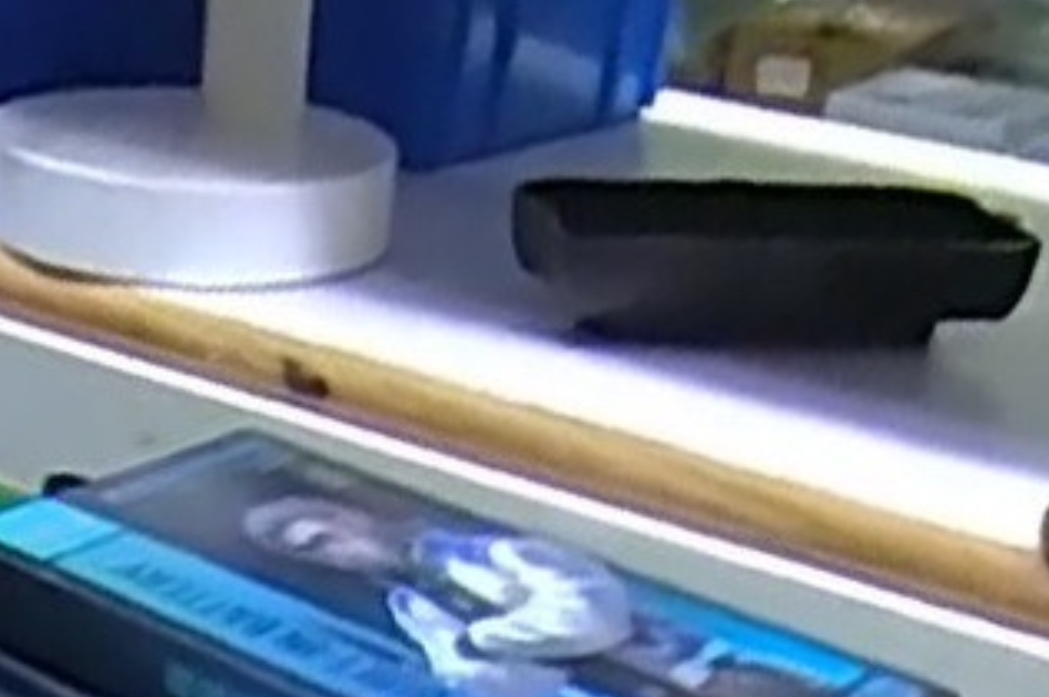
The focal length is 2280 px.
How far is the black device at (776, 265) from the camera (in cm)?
51.6
